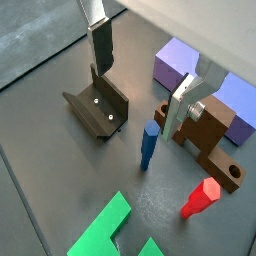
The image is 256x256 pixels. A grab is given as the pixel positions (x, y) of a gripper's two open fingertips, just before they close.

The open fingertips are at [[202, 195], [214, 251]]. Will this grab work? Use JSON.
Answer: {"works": false, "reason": "finger_hits_object"}

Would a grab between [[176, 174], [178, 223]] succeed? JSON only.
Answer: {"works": false, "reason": "misses"}

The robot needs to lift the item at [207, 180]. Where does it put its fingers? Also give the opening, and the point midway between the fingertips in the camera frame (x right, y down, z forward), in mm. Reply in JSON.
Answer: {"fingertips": [[190, 179], [214, 218]], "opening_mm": 45, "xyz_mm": [105, 72, 212]}

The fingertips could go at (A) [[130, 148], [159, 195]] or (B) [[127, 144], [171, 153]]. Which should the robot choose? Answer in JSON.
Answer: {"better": "B", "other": "misses"}

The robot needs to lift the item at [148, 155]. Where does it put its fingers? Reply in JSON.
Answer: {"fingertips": [[136, 138], [163, 147]]}

